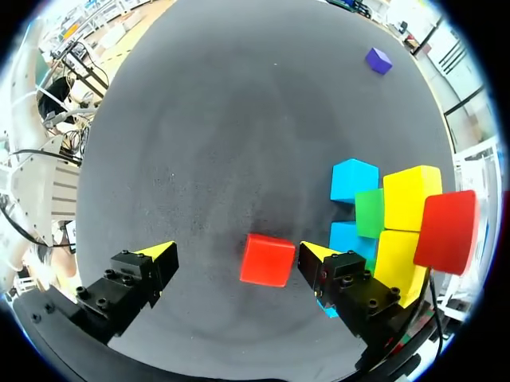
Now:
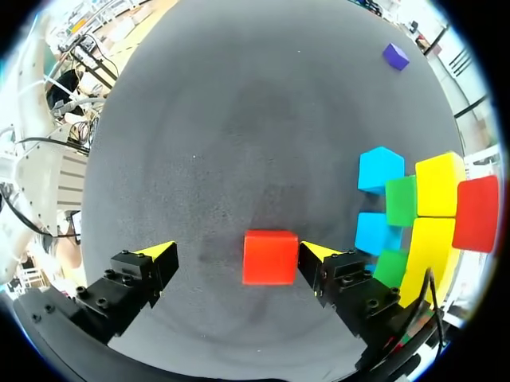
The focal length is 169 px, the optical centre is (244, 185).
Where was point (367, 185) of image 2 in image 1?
[339, 196]
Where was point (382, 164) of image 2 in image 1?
[352, 176]
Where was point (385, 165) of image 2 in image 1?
[355, 177]
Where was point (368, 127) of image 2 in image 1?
[343, 137]
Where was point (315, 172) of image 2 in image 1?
[286, 186]
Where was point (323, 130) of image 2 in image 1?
[294, 144]
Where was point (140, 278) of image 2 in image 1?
on the gripper
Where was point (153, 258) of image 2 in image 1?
on the gripper
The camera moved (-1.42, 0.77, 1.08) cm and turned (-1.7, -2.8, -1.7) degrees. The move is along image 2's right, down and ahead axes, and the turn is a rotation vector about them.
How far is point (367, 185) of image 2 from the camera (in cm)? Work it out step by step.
Match in image 1: (339, 196)
Lens distortion: too large to triangulate
Depth ≈ 10.2 cm
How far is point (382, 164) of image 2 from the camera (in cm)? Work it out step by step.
Match in image 1: (352, 176)
Lens distortion: too large to triangulate
Depth ≈ 8.7 cm
